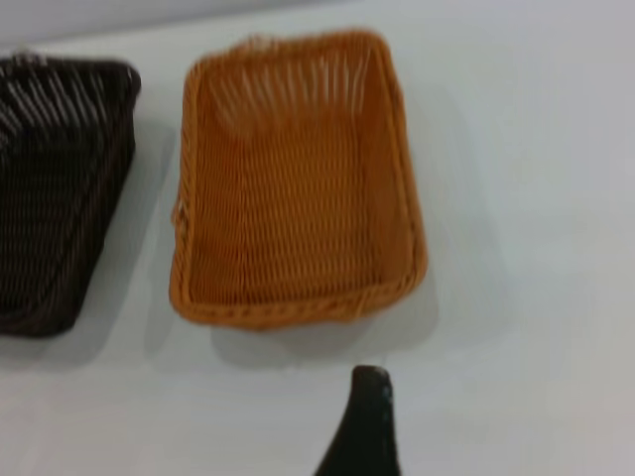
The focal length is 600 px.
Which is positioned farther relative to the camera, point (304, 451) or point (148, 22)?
point (148, 22)

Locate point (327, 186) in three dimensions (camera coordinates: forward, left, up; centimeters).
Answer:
(57.3, -1.5, 5.4)

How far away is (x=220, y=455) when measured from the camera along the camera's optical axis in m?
0.476

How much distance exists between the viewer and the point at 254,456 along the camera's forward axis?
18.56 inches

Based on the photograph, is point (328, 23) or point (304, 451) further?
point (328, 23)

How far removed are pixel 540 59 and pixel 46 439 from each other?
1.902 ft

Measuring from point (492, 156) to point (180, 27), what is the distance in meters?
0.412

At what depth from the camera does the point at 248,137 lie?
0.618 meters

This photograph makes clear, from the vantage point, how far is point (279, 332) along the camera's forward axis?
0.514 metres

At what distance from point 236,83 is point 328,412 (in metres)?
0.322

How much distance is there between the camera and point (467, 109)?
0.599 meters

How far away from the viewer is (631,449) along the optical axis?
1.402ft

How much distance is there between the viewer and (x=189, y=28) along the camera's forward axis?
733 millimetres

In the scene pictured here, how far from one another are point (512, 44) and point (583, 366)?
347 millimetres

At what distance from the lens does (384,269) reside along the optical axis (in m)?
0.512

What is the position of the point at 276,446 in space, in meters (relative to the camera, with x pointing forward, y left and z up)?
(0.472, 0.028, -0.159)

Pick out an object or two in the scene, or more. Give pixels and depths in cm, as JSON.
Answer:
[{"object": "brown basket", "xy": [298, 178], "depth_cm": 58.4}]
